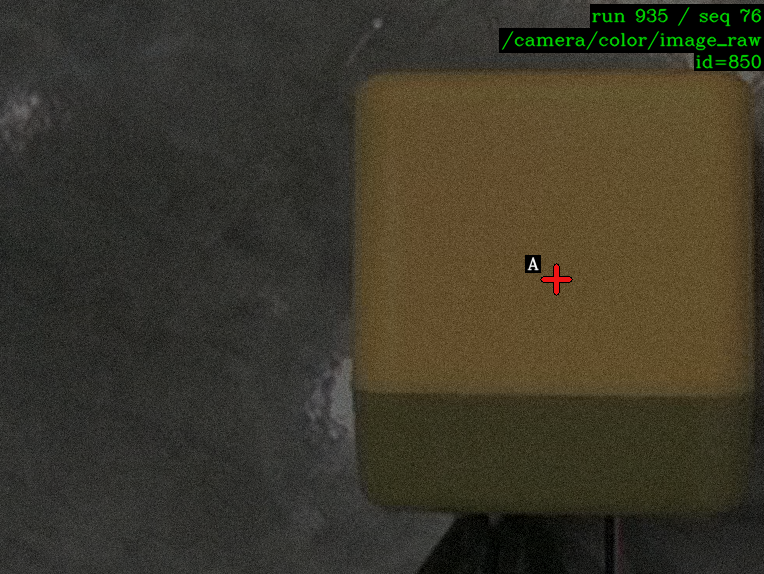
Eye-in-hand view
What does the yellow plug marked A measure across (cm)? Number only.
4.0
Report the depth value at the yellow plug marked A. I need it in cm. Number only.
12.3
